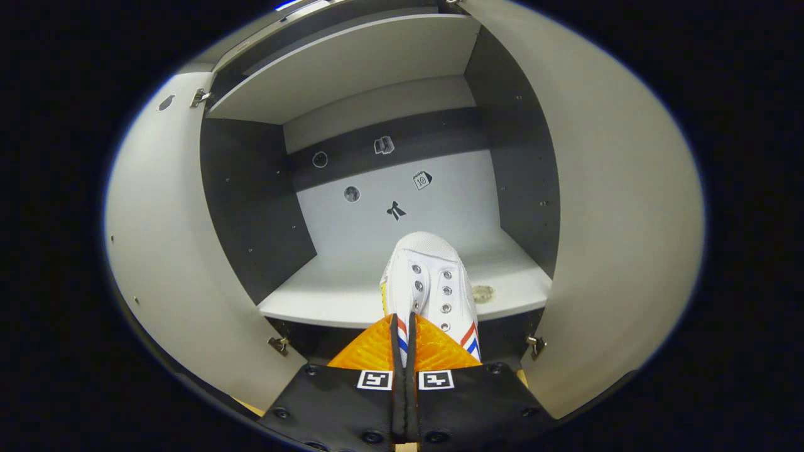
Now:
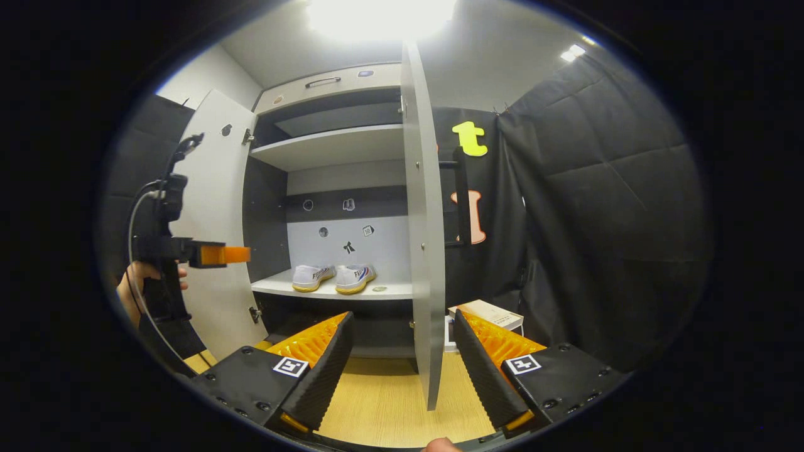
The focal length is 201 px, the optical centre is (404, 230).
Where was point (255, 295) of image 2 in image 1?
[271, 322]
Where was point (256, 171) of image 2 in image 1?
[223, 136]
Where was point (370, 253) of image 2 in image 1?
[430, 215]
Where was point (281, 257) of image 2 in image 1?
[297, 243]
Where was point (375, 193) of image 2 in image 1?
[422, 123]
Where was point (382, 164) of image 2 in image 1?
[422, 82]
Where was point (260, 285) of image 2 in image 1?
[273, 308]
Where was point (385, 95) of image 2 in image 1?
out of view
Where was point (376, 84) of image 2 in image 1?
out of view
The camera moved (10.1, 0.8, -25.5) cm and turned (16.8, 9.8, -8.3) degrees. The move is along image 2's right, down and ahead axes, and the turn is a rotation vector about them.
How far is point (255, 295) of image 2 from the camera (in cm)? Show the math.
In image 1: (271, 322)
Lens distortion: too large to triangulate
Depth by eye ~ 43.6 cm
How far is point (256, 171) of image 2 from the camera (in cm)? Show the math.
In image 1: (223, 136)
Lens distortion: too large to triangulate
Depth by eye ~ 48.0 cm
